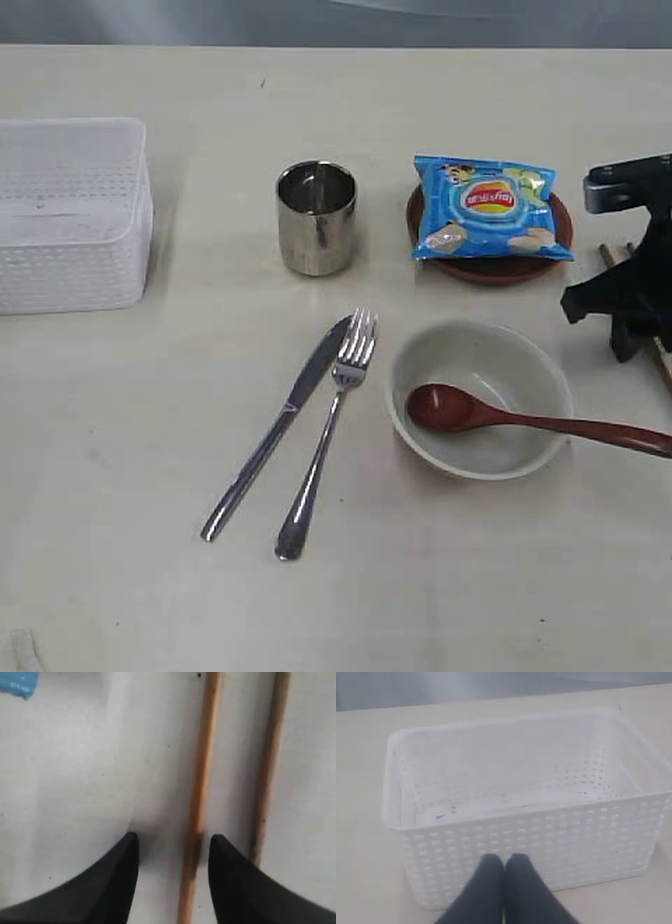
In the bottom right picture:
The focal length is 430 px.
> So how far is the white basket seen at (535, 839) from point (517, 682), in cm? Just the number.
54.8
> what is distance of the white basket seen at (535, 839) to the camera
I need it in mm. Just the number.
306
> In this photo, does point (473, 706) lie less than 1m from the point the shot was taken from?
yes
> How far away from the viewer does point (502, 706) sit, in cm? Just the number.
66.4
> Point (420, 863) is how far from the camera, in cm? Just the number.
30.3
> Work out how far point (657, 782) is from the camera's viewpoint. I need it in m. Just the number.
0.346
